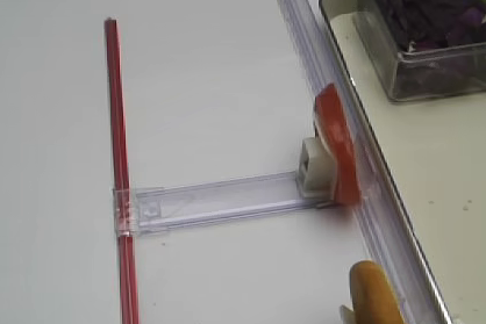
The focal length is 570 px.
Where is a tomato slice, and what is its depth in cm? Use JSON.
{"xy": [328, 108], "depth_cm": 36.9}
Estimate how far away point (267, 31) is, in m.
0.508
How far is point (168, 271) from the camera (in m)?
0.379
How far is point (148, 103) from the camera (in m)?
0.465
